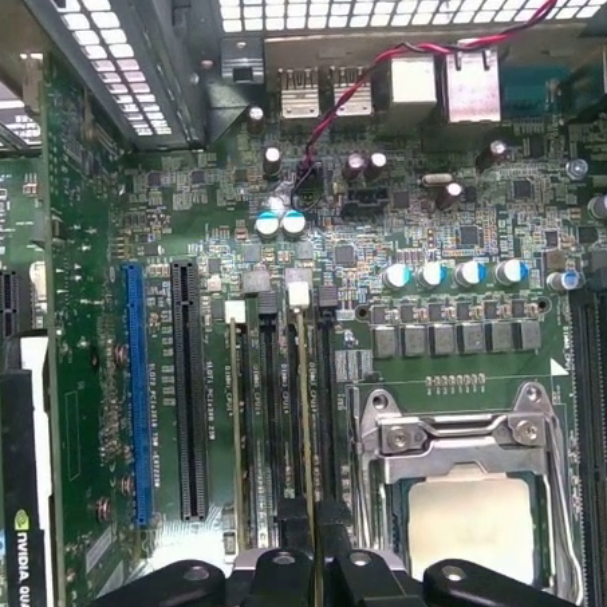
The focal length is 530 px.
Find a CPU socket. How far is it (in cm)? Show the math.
Pixel: (461, 485)
Edge pixels: (354, 498), (565, 492)
Size in the image = sqrt((565 - 354)^2 + (498 - 492)^2) = 211 px
Actual size: about 7.5 cm
Depth = focal length * actual size / size in the image = 530 * 7.5 / 211 = 18.8 cm
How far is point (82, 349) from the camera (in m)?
0.138
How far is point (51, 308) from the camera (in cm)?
12.1
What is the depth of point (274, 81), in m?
0.180
